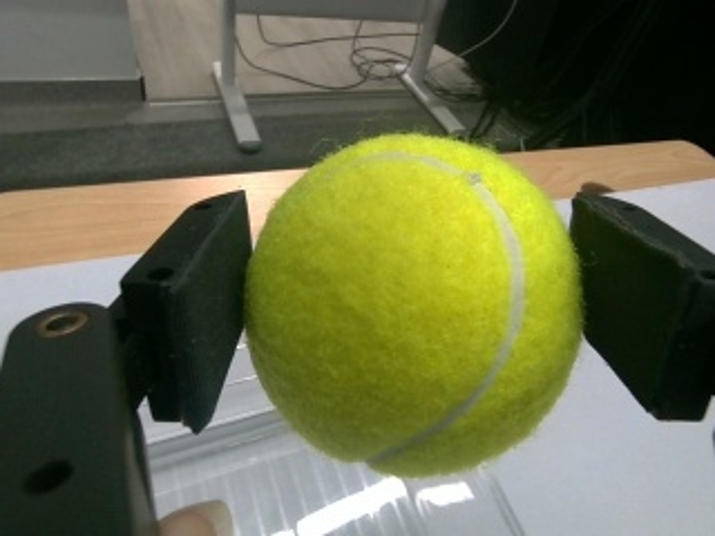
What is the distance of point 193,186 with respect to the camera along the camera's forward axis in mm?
406

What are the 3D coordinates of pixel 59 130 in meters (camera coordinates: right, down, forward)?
(-0.902, -0.416, 1.499)

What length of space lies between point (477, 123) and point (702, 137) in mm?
907

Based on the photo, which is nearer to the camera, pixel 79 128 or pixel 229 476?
pixel 229 476

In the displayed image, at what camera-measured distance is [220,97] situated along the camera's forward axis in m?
1.803

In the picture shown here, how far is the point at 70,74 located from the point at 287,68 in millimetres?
803

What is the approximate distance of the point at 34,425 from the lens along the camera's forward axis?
2.13 inches

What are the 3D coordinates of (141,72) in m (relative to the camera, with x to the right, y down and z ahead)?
(-0.789, -0.718, 1.807)

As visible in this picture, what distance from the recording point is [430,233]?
0.067 m

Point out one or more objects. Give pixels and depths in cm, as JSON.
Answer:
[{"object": "yellow-green tennis ball", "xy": [414, 300], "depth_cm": 6.6}]

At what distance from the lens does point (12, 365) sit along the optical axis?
0.063m

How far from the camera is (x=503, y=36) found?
6.207ft

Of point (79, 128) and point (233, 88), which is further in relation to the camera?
point (233, 88)

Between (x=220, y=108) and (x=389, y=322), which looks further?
(x=220, y=108)

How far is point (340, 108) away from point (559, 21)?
85.3 centimetres

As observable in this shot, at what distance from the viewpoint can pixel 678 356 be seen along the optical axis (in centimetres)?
7.3

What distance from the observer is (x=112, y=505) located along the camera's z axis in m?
0.045

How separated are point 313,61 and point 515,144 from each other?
0.945 m
